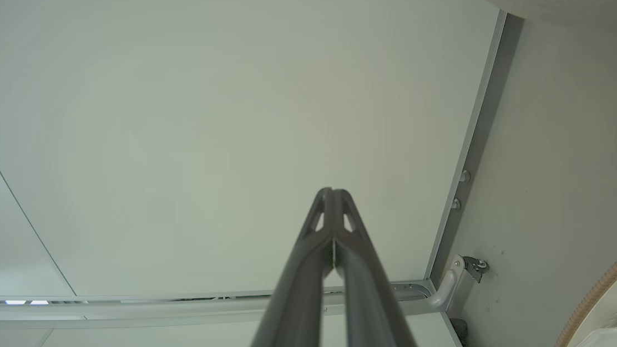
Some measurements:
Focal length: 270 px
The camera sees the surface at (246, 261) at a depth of 84.4cm.
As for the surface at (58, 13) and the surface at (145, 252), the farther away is the surface at (145, 252).
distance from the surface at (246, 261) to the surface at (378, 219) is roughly 42.0cm
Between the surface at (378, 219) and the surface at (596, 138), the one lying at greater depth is the surface at (378, 219).
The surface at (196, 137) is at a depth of 65.3cm.
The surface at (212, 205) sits 74.2cm from the camera.
